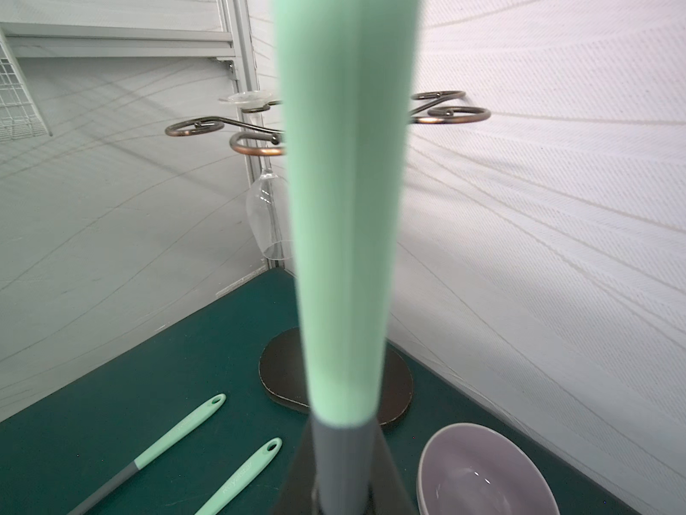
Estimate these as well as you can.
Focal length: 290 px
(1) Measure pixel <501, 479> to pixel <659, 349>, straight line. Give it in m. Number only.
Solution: 0.188
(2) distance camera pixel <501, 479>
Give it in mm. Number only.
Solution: 307
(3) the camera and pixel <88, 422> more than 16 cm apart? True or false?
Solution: true
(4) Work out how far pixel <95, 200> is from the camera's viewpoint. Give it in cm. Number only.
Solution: 40.1
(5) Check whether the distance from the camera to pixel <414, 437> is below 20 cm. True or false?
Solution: false
